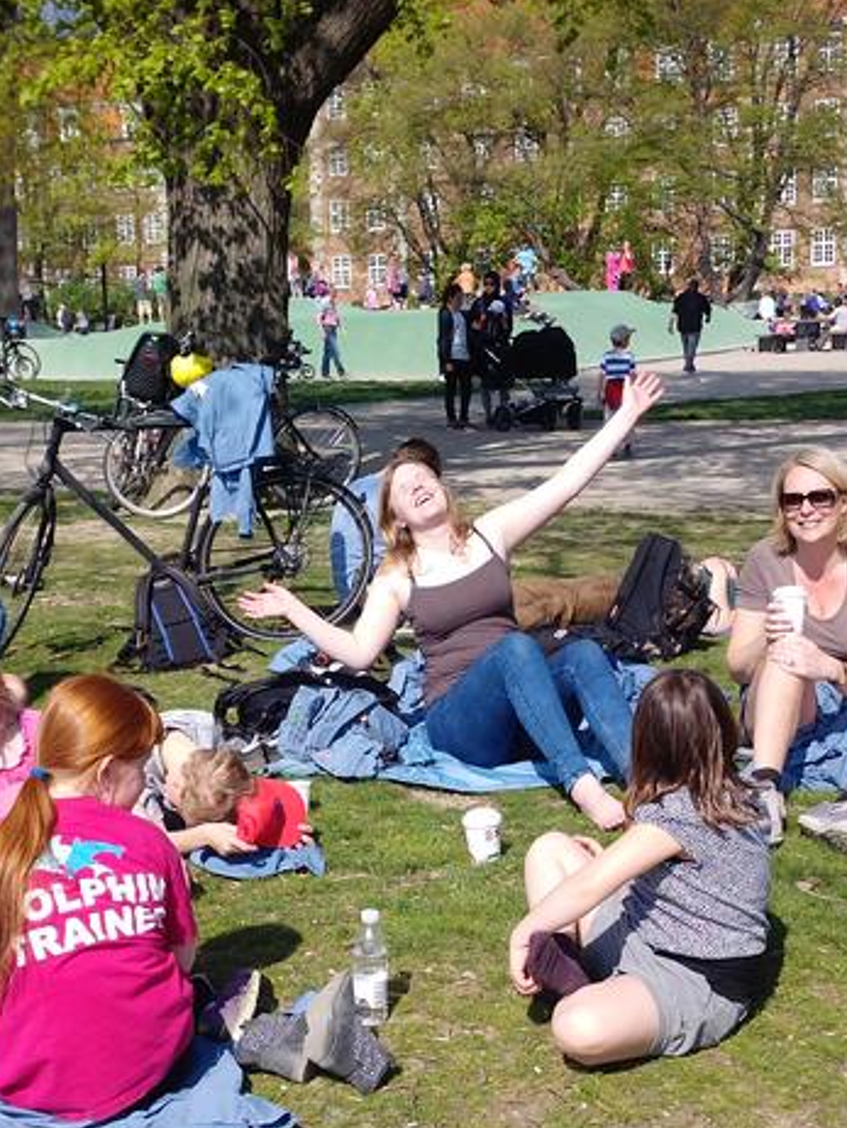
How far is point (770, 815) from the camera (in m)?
5.676
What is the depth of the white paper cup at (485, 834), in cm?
579.3
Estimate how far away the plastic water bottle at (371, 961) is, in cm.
459.4
